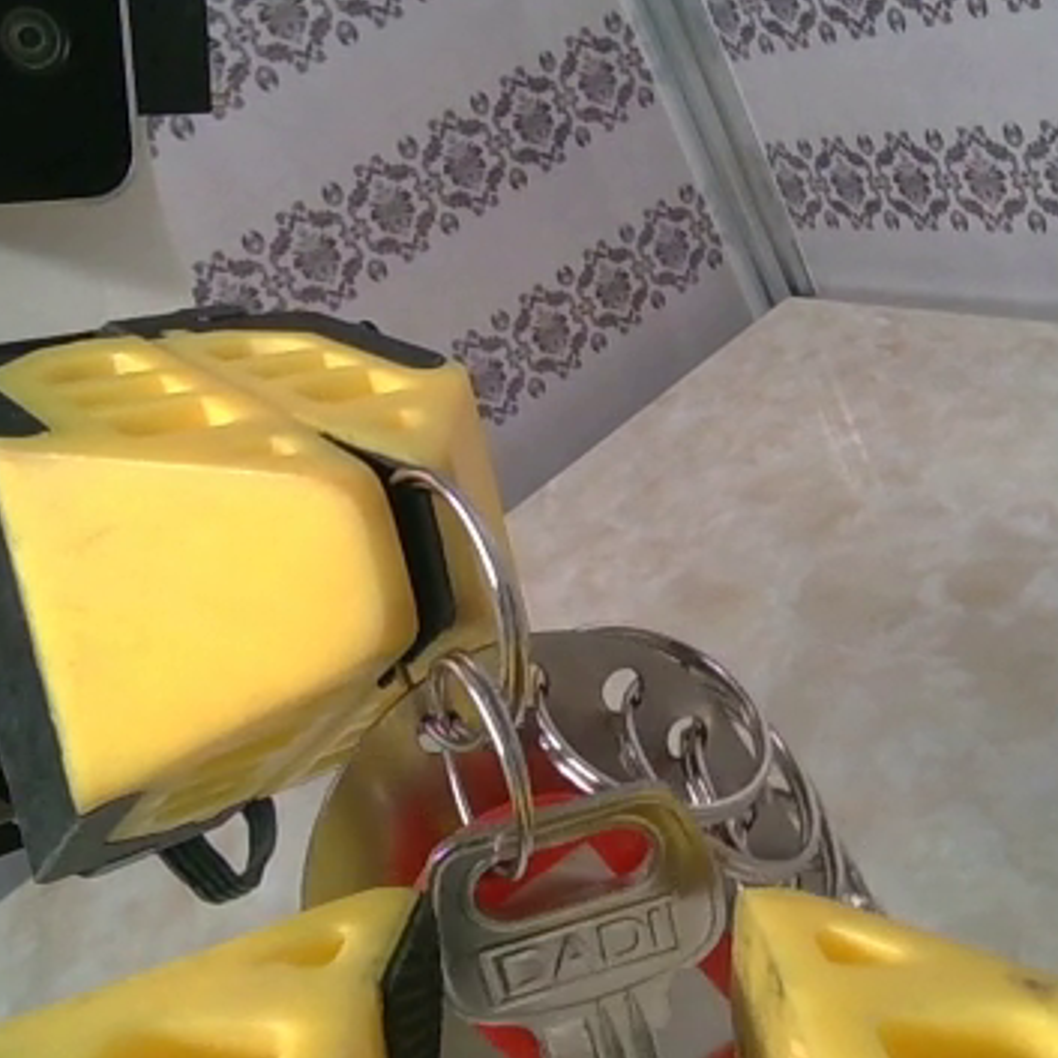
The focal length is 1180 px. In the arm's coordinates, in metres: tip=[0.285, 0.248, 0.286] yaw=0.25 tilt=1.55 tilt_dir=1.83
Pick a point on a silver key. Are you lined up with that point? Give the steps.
Silver key: pixel (567, 915)
Where the gripper would land, going straight down: below the picture
Offset right in the picture: about -0.006 m
Offset up in the picture: about 0.016 m
Picture right, in the arm's axes = (cos(yaw), sin(yaw)) = (cos(0.25), sin(0.25)) = (0.969, 0.247)
Picture up, in the arm's axes = (-sin(yaw), cos(yaw)) = (-0.247, 0.969)
Move = offset right * picture right + offset up * picture up = -0.006 * (0.969, 0.247) + 0.016 * (-0.247, 0.969) = (-0.010, 0.014) m
Target = tip + move = (0.285, 0.248) + (-0.010, 0.014) = (0.275, 0.262) m
Length of the move = sqrt((-0.010)^2 + 0.014^2) = 0.017 m
Lined up (within 0.02 m)? 0.017 < 0.02, so yes
